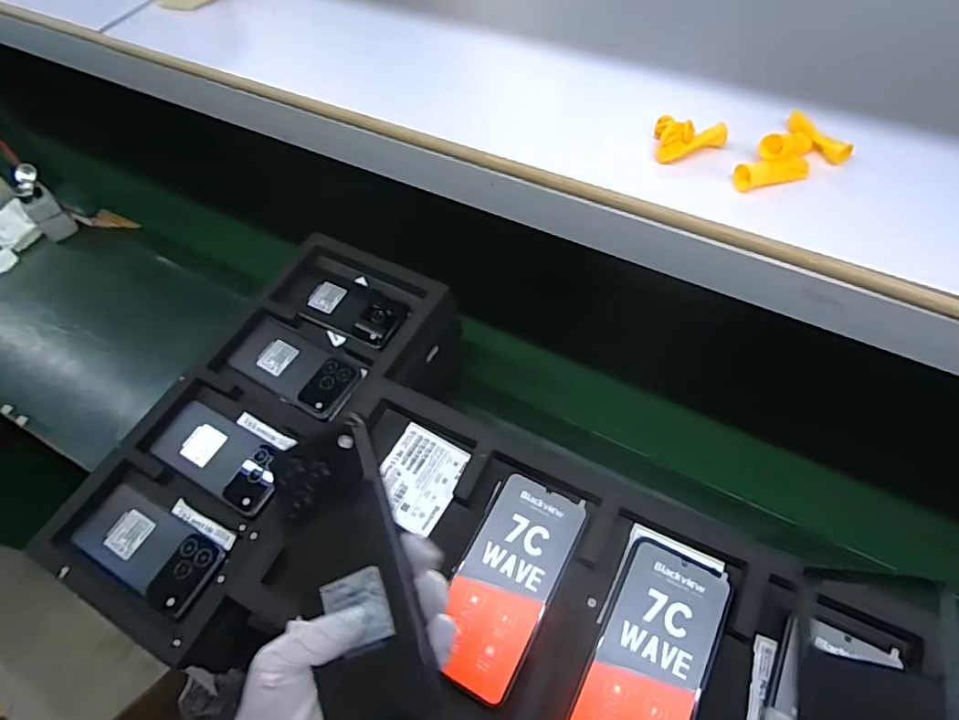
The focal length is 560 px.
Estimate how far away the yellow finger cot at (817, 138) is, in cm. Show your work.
Opposite edges: (787, 119), (849, 159)
True span ~ 5.9 cm
Apparent span = sqrt((849 - 787)**2 + (159 - 119)**2) = 74 px
Distance from the camera = focal length * true span / apparent span = 560 * 5.9 / 74 = 44.6 cm
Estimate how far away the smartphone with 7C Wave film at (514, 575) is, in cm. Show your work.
Opposite edges: (547, 488), (458, 686)
True span ~ 16.9 cm
Apparent span = sqrt((547 - 458)**2 + (686 - 488)**2) = 217 px
Distance from the camera = focal length * true span / apparent span = 560 * 16.9 / 217 = 43.6 cm
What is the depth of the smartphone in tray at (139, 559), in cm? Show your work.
Opposite edges: (92, 513), (204, 586)
True span ~ 13.7 cm
Apparent span = sqrt((204 - 92)**2 + (586 - 513)**2) = 134 px
Distance from the camera = focal length * true span / apparent span = 560 * 13.7 / 134 = 57.3 cm
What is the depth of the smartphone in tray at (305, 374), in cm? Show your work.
Opposite edges: (244, 338), (349, 397)
True span ~ 14.5 cm
Apparent span = sqrt((349 - 244)**2 + (397 - 338)**2) = 120 px
Distance from the camera = focal length * true span / apparent span = 560 * 14.5 / 120 = 67.7 cm
